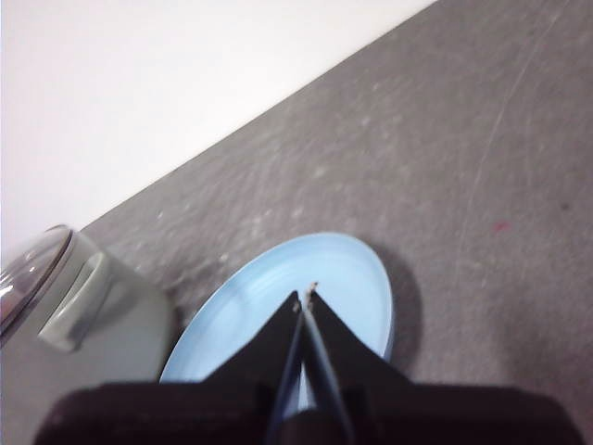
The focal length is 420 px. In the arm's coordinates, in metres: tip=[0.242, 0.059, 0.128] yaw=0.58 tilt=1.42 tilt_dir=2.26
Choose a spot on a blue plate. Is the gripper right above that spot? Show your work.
Blue plate: pixel (348, 271)
Going straight down, the gripper lands: below the picture
Error right in the picture ≈ -0.028 m
Error up in the picture ≈ 0.146 m
Picture right, in the arm's axes = (cos(yaw), sin(yaw)) = (cos(0.58), sin(0.58)) = (0.836, 0.548)
Picture up, in the arm's axes = (-sin(yaw), cos(yaw)) = (-0.548, 0.836)
Move = error right × picture right + error up × picture up = -0.028 × (0.836, 0.548) + 0.146 × (-0.548, 0.836) = (-0.103, 0.107) m
Goal = tip + move = (0.242, 0.059) + (-0.103, 0.107) = (0.139, 0.166) m
Distance to move = √((-0.103)² + 0.107²) = 0.149 m
Lined up (within 0.02 m)? 0.149 ≥ 0.02, so no
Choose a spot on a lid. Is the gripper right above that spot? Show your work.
Lid: pixel (31, 263)
Going straight down, the gripper lands: below the picture
Error right in the picture ≈ -0.319 m
Error up in the picture ≈ 0.233 m
Picture right, in the arm's axes = (cos(yaw), sin(yaw)) = (cos(0.58), sin(0.58)) = (0.836, 0.548)
Picture up, in the arm's axes = (-sin(yaw), cos(yaw)) = (-0.548, 0.836)
Move = error right × picture right + error up × picture up = -0.319 × (0.836, 0.548) + 0.233 × (-0.548, 0.836) = (-0.394, 0.020) m
Goal = tip + move = (0.242, 0.059) + (-0.394, 0.020) = (-0.152, 0.079) m
Distance to move = √((-0.394)² + 0.020²) = 0.395 m
Lined up (within 0.02 m)? 0.395 ≥ 0.02, so no
